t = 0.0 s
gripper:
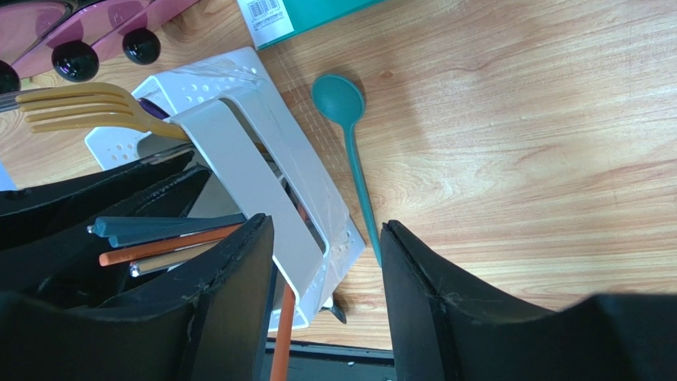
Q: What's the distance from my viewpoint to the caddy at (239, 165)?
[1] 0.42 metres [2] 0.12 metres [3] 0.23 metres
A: 3
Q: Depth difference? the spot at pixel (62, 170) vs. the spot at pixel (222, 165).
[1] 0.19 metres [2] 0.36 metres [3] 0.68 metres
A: 2
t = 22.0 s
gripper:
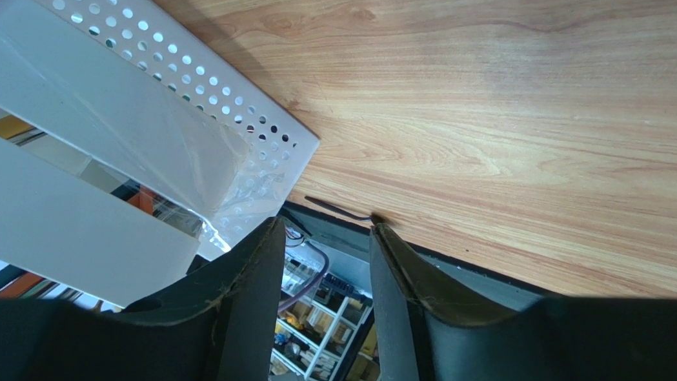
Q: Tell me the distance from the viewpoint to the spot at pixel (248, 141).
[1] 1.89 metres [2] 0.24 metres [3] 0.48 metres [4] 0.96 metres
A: 2
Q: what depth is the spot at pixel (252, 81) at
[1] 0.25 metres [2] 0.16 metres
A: 1
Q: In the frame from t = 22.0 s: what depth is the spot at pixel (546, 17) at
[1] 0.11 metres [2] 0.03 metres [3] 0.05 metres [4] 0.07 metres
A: 1
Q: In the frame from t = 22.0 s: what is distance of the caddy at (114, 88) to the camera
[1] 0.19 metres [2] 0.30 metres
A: 1
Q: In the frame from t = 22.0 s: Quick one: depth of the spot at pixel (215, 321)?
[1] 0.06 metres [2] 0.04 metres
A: 1
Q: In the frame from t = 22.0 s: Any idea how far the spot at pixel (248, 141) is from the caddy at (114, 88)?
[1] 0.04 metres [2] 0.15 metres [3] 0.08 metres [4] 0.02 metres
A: 3
